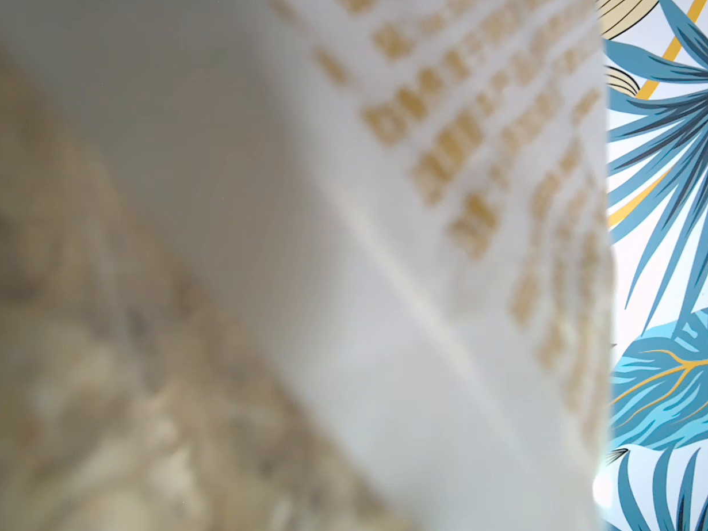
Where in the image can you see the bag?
(242, 262)

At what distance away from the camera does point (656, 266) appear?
1.697ft

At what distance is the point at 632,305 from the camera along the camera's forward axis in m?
0.534

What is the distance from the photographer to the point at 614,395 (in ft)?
1.853

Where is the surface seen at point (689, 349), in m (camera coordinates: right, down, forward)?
(0.474, 0.110, 0.537)

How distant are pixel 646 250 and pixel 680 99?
0.184m

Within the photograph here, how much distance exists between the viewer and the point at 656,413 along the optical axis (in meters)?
0.566

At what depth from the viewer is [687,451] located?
0.574 m

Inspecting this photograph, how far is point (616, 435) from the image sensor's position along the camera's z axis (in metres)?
0.583

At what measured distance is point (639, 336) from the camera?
1.778 feet

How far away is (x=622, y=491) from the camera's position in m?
0.605

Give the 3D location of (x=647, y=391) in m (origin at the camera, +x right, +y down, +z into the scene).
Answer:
(0.428, 0.170, 0.560)
